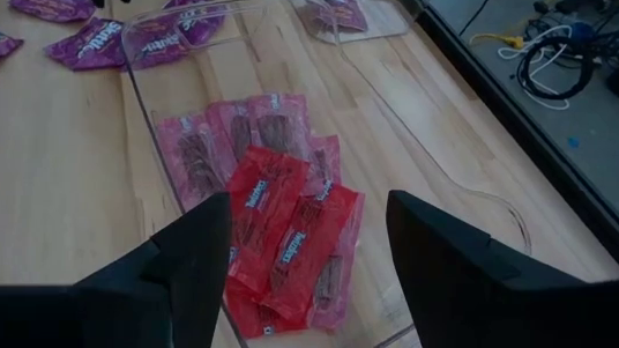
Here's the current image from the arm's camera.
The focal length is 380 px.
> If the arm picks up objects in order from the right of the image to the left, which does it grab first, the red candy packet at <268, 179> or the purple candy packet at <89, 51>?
The red candy packet
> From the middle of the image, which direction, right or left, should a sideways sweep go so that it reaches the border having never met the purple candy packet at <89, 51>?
Right
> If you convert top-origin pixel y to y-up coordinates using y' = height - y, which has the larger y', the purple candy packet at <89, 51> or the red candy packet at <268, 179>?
The purple candy packet
